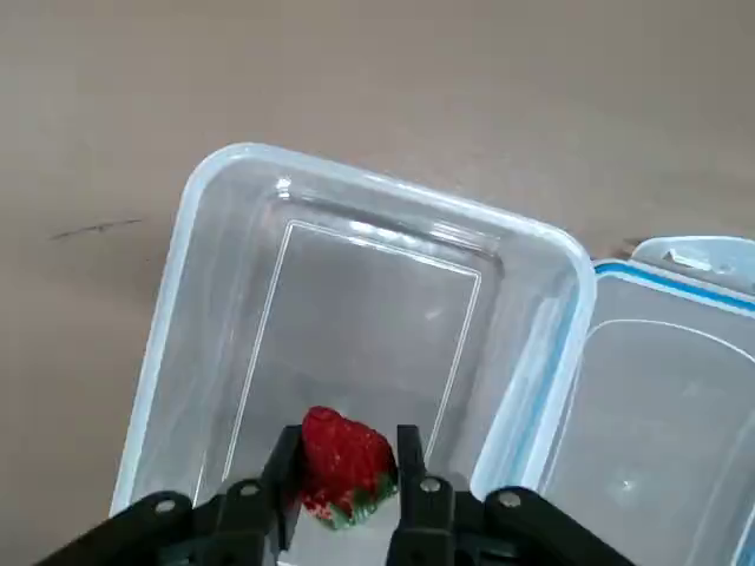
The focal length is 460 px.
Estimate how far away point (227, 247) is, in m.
0.191
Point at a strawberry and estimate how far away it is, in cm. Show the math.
Location: (349, 478)
Opposite edges: (348, 526), (350, 420)
Apparent size = sqrt((350 - 348)^2 + (526 - 420)^2) = 106 px
True size: about 3.0 cm
Distance from the camera = focal length * true size / apparent size = 460 * 3.0 / 106 = 13.0 cm
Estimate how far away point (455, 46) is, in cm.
19.2
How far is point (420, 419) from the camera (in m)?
0.209
